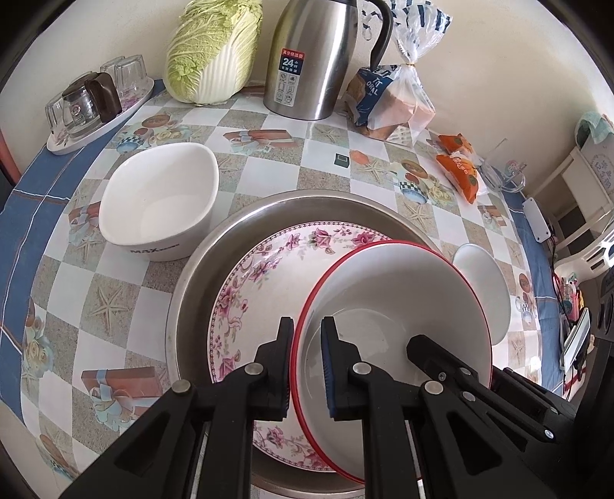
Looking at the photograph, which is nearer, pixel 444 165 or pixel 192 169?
pixel 192 169

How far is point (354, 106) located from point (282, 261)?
32.9 cm

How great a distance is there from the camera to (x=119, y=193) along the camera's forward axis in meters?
0.160

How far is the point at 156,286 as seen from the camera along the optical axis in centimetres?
18.4

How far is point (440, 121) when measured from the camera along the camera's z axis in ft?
1.348

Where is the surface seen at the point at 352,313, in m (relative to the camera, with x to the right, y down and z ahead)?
(0.029, 0.031, 0.145)

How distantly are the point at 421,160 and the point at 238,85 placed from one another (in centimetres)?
33.8

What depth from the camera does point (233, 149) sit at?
269 millimetres

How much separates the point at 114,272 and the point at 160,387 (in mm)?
120

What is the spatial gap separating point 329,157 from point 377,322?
0.777ft

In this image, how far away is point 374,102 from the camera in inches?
11.03

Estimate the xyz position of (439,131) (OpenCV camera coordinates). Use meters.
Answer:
(0.323, -0.320, 0.434)

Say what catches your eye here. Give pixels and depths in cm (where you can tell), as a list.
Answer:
- Chinese cabbage (215, 50)
- round white bowl (484, 284): 22.8 cm
- white squarish bowl (161, 200): 21.7 cm
- steel kettle (311, 58)
- floral plate (261, 276): 16.6 cm
- steel basin (200, 276): 14.1 cm

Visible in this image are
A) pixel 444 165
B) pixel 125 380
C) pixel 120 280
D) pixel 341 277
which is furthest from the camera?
pixel 444 165

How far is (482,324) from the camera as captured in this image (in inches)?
4.08

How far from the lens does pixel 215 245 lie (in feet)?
0.497

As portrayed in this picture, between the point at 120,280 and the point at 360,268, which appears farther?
the point at 120,280

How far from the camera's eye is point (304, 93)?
0.287 m
